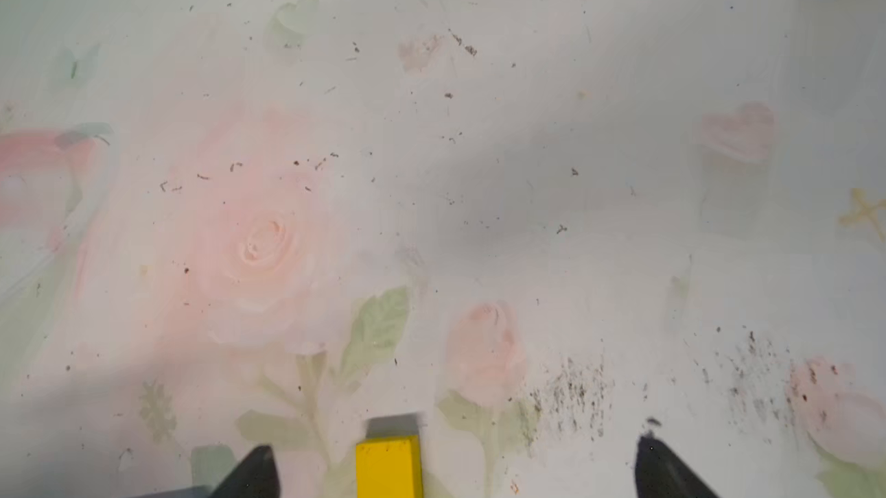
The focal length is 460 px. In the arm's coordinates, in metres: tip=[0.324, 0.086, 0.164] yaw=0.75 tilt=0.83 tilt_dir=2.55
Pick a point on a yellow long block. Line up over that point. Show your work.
Yellow long block: pixel (390, 492)
Going straight down, the gripper lands at: (513, 405)
Gap right in the picture ≈ -0.059 m
Gap up in the picture ≈ -0.037 m
Picture right, in the arm's axes = (cos(yaw), sin(yaw)) = (cos(0.75), sin(0.75)) = (0.732, 0.682)
Picture up, in the arm's axes = (-sin(yaw), cos(yaw)) = (-0.682, 0.732)
Move = gap right × picture right + gap up × picture up = -0.059 × (0.732, 0.682) + (-0.037) × (-0.682, 0.732) = (-0.018, -0.067) m
Goal = tip + move = (0.324, 0.086) + (-0.018, -0.067) = (0.306, 0.019) m
Distance to move = √((-0.018)² + (-0.067)²) = 0.069 m
Lined up before the move (within 0.02 m)? 0.069 ≥ 0.02, so no
